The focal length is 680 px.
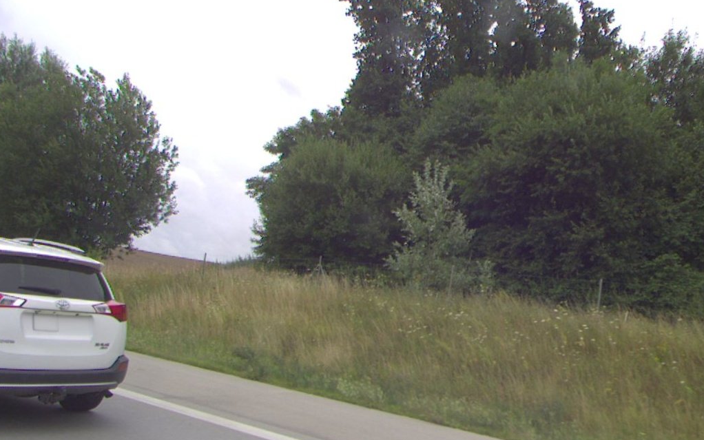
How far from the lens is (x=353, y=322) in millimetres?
17927

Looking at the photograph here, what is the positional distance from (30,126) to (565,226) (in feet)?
86.1

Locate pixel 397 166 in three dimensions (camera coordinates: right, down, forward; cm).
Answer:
(297, -317, 4326)

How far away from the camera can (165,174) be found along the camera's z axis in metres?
38.2

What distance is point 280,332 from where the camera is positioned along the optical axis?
699 inches

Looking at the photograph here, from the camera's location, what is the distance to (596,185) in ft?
89.4

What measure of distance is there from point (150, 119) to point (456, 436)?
35.2 metres

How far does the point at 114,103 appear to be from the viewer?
3980 centimetres

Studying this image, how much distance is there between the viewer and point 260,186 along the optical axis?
4468cm

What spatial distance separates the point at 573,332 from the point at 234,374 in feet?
25.7

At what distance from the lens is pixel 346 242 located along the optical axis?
36.2 meters

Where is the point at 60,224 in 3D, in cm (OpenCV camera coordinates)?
(-1458, 42, 3762)

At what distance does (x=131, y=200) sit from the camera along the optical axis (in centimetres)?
3675

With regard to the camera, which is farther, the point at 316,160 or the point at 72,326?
the point at 316,160

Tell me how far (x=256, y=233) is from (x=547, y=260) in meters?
16.9

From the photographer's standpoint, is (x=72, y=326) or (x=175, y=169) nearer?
(x=72, y=326)

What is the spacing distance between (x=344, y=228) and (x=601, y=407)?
2360 cm

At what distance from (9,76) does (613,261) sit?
37777 mm

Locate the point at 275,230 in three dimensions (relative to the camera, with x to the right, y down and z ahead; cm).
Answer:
(-419, 61, 3979)

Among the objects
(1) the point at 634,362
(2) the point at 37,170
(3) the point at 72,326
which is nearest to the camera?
(3) the point at 72,326

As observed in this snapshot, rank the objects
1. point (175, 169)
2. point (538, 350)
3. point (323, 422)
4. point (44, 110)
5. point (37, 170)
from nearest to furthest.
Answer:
point (323, 422), point (538, 350), point (37, 170), point (44, 110), point (175, 169)

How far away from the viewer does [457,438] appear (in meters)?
8.37

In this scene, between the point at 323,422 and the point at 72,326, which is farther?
the point at 323,422
